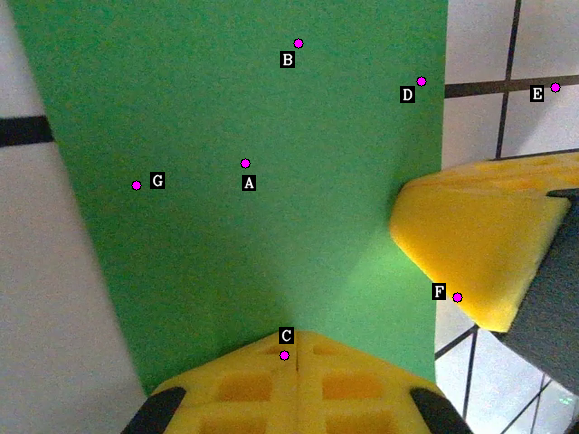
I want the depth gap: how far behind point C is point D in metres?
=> 0.02 meters
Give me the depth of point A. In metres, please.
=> 0.07 meters
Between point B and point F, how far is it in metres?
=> 0.07 meters
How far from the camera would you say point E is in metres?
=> 0.15 meters
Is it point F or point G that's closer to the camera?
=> point G
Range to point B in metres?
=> 0.07 meters
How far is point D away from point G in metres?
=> 0.08 meters
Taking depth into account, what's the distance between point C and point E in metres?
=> 0.15 meters
